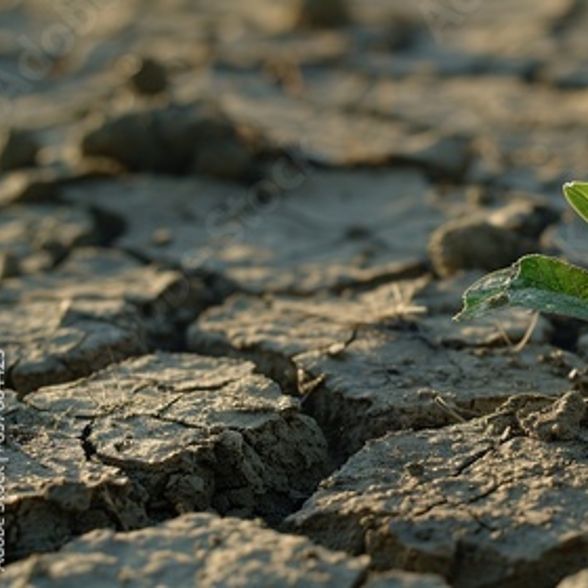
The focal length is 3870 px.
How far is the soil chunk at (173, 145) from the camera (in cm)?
140.1
